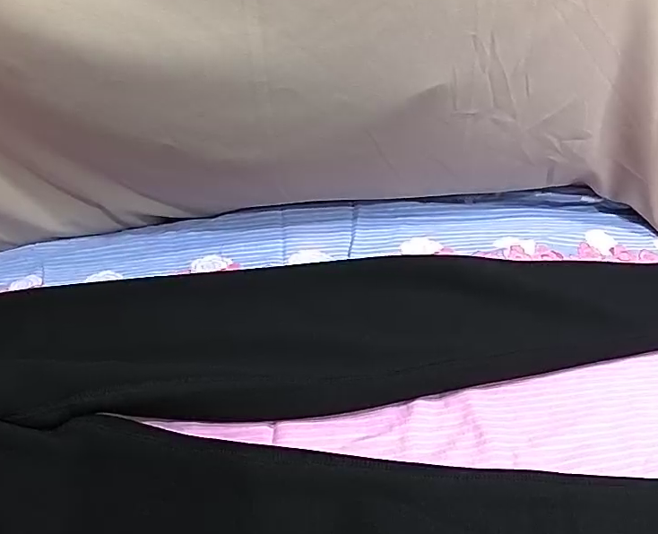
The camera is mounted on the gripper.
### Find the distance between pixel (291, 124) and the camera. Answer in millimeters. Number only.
451

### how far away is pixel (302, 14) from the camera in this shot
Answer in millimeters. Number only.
392

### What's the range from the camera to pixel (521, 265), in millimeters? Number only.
460

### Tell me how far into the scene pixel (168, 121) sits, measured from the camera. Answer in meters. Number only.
0.442

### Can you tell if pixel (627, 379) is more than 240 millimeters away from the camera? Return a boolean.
True

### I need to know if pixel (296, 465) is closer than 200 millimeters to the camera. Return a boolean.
False

